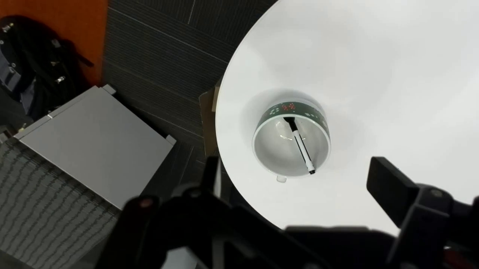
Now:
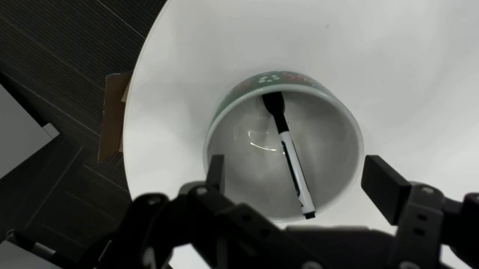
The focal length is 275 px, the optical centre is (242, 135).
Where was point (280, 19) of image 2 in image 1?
[281, 71]
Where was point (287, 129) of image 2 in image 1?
[296, 129]
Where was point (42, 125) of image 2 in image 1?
[164, 137]
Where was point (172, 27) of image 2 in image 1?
[228, 88]
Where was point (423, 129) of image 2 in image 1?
[391, 109]
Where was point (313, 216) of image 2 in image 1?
[313, 172]
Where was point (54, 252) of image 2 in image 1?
hidden
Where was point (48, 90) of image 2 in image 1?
[163, 112]
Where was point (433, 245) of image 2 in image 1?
on the gripper
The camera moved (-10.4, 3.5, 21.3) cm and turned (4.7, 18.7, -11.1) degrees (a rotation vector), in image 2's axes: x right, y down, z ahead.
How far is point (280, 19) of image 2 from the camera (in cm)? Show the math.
Match in image 1: (281, 71)
Lens distortion: small
Corrected for the turn = (281, 71) rotated by (-4.7, -18.7, 11.1) degrees = (200, 94)
Disparity in x = 200 - 280 = -80 px
Pixels from centre = 200 - 242 = -42 px
Depth = (focal length * move right - pixels from centre * move ahead) / disparity = (275 * (-10.4) - (-42) * 21.3) / (-80) = (-2860 - (-894.6)) / (-80) = -1965.4 / (-80) = 24.6 cm
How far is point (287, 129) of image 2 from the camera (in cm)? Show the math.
Match in image 1: (296, 129)
Lens distortion: small
Corrected for the turn = (296, 129) rotated by (-4.7, -18.7, 11.1) degrees = (204, 153)
Disparity in x = 204 - 287 = -83 px
Pixels from centre = 204 - 242 = -38 px
Depth = (focal length * move right - pixels from centre * move ahead) / disparity = (275 * (-10.4) - (-38) * 21.3) / (-83) = (-2860 - (-809.4)) / (-83) = -2050.6 / (-83) = 24.7 cm
